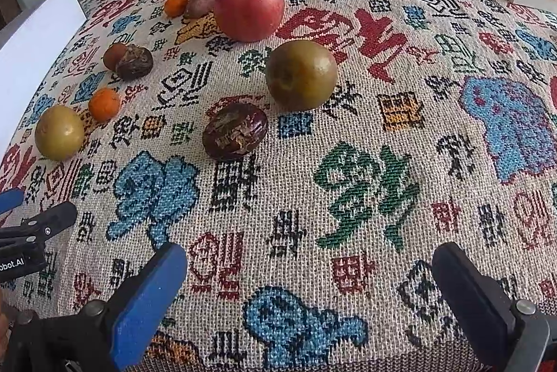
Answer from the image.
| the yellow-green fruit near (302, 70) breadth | 4.6 cm |
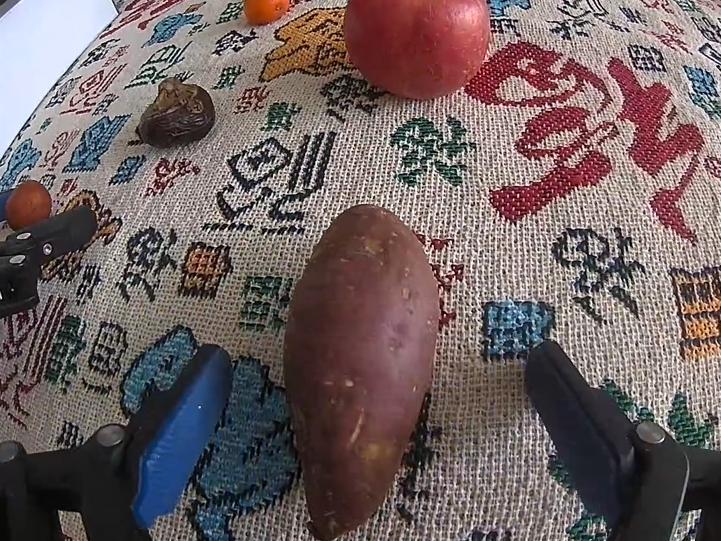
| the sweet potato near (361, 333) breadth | 3.6 cm |
